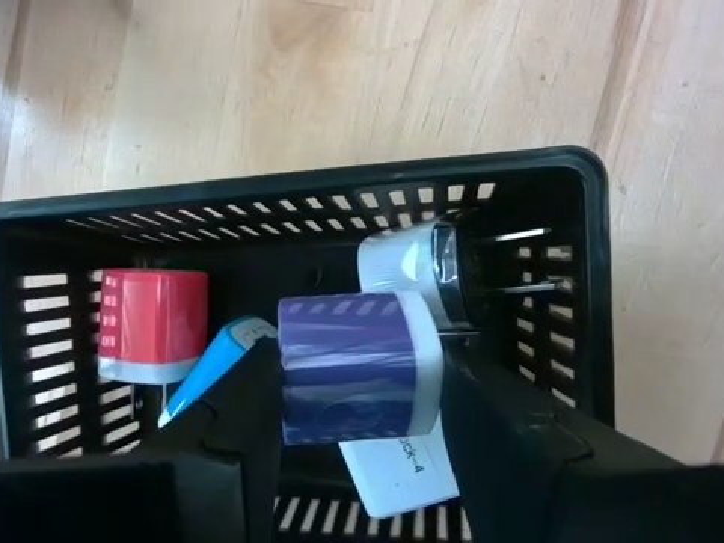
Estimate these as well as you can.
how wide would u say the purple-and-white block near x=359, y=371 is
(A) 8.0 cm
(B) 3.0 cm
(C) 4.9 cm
(B) 3.0 cm
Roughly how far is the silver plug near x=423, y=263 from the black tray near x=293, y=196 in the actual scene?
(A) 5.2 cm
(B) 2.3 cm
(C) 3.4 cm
(C) 3.4 cm
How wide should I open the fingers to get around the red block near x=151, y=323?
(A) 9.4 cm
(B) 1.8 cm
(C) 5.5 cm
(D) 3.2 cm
(D) 3.2 cm
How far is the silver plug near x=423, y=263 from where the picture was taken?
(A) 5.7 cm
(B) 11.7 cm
(B) 11.7 cm
